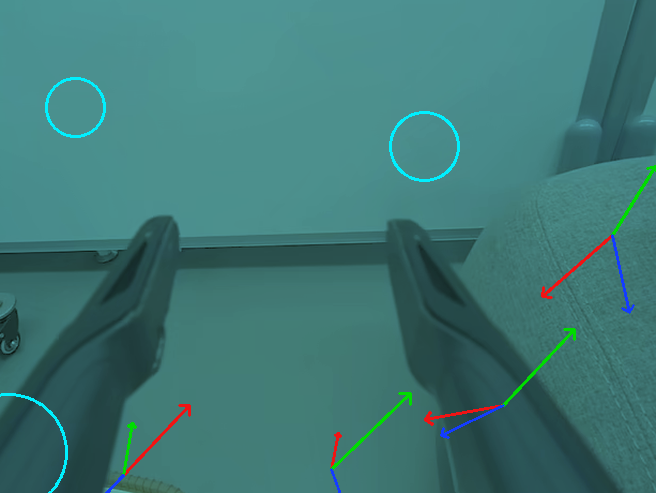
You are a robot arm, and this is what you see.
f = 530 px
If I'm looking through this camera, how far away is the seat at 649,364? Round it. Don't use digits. Ten inches.
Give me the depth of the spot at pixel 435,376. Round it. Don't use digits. Three inches.
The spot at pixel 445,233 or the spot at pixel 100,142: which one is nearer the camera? The spot at pixel 100,142.
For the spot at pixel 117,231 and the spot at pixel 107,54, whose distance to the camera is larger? The spot at pixel 117,231.
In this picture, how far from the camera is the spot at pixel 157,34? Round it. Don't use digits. Twenty-one inches.
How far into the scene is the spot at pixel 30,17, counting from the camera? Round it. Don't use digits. Twenty inches.
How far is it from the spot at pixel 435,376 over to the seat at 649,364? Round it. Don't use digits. Nine inches.
